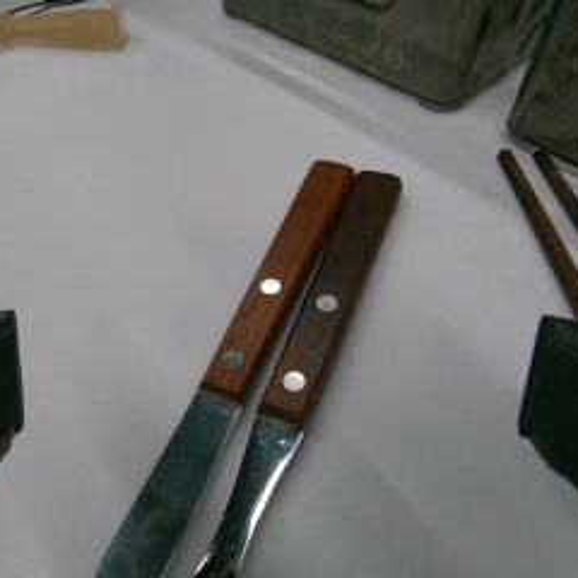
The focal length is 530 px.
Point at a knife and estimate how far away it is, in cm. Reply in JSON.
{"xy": [299, 379], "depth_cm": 13.5}
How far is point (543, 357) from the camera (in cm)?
8.4
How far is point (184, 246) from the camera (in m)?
0.18
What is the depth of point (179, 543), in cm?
11.8
